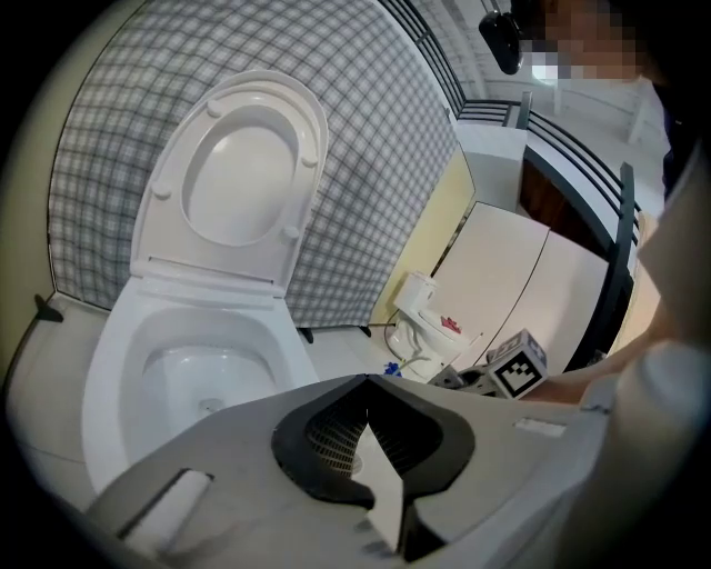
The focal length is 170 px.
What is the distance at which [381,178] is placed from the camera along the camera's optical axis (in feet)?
2.555

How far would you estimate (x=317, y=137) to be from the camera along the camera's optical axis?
33.0 cm

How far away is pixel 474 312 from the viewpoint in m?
1.404

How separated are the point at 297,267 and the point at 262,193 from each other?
0.432 metres

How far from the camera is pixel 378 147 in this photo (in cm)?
67.1

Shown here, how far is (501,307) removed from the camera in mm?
1259

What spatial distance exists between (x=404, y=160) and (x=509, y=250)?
53.54 inches

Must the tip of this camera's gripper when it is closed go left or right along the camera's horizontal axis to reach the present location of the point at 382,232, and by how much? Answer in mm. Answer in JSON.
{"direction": "right", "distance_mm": 144}

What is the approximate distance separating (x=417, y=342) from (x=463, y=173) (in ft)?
4.972

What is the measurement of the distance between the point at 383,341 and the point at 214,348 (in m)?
1.252

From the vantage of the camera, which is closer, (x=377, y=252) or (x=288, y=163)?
(x=288, y=163)

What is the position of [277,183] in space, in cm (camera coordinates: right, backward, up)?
(-20.5, -36.9, 25.7)

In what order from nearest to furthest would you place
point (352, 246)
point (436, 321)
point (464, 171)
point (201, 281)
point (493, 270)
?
point (201, 281), point (352, 246), point (436, 321), point (464, 171), point (493, 270)

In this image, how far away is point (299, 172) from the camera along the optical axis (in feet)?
1.122

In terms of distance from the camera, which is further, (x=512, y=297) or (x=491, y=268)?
(x=491, y=268)

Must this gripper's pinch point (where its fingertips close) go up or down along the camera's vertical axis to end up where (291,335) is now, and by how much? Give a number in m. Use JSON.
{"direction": "down", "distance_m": 0.056}

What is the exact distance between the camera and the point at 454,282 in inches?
62.20

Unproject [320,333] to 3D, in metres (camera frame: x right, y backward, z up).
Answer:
(-0.247, -1.085, -0.332)

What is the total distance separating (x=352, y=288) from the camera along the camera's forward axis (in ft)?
3.489

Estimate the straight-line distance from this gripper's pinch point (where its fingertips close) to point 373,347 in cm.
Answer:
121.0

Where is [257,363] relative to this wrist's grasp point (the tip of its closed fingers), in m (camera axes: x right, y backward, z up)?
(-0.252, -0.242, -0.141)

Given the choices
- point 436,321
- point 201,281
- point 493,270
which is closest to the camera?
point 201,281

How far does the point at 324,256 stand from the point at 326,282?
160mm

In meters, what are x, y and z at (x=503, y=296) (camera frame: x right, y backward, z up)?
(1.352, -1.266, -0.109)

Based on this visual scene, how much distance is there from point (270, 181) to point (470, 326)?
5.874ft

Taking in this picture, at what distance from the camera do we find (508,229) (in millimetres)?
1322

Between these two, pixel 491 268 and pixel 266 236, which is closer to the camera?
pixel 266 236
